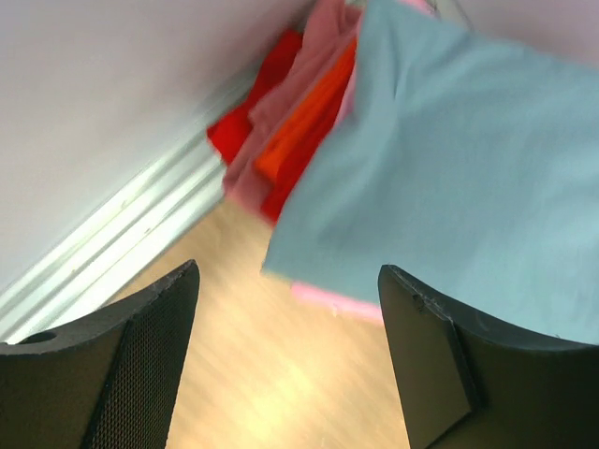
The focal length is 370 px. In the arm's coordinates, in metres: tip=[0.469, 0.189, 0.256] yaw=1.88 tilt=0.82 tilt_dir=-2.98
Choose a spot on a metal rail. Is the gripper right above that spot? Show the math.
Metal rail: pixel (104, 243)
Where the gripper would land: (271, 246)
Offset right in the image ≈ -0.151 m
Offset up in the image ≈ -0.014 m
Image right, in the arm's axes = (cos(yaw), sin(yaw)) = (cos(1.88), sin(1.88)) = (-0.304, 0.953)
Image up, in the arm's axes = (-sin(yaw), cos(yaw)) = (-0.953, -0.304)
Move = offset right × image right + offset up × image up = -0.151 × (-0.304, 0.953) + (-0.014) × (-0.953, -0.304) = (0.059, -0.140) m
Target = tip + move = (0.469, 0.189) + (0.059, -0.140) = (0.528, 0.049) m
Length of the move = √(0.059² + (-0.140)²) = 0.152 m
Lined up (within 0.02 m)? 0.152 ≥ 0.02, so no
